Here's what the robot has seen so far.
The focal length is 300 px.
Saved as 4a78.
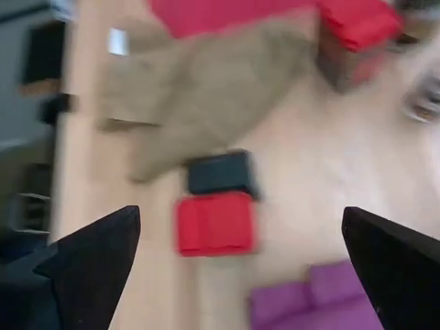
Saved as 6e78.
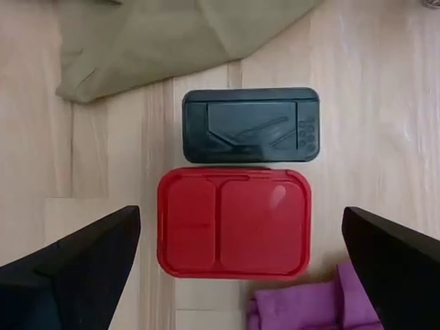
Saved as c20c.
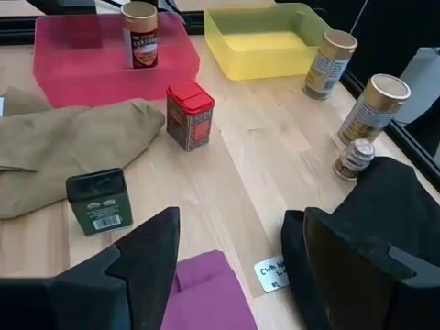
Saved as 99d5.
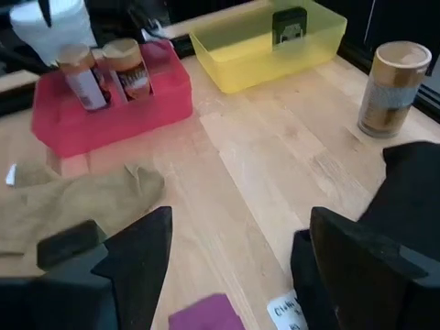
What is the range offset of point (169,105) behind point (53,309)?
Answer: The gap is 43.8 cm.
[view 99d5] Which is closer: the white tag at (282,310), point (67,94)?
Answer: The white tag at (282,310).
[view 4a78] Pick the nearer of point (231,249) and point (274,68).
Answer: The closer one is point (231,249).
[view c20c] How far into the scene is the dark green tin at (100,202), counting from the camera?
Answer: Roughly 30.5 cm from the viewpoint.
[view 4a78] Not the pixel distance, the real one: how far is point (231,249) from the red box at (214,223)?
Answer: About 2.4 cm.
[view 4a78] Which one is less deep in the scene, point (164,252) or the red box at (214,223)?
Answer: The red box at (214,223) is nearer the lens.
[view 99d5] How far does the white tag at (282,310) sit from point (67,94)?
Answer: About 55.0 cm apart.
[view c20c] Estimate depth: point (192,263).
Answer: Roughly 32.6 cm from the viewpoint.
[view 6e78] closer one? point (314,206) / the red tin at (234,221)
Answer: That's the red tin at (234,221).
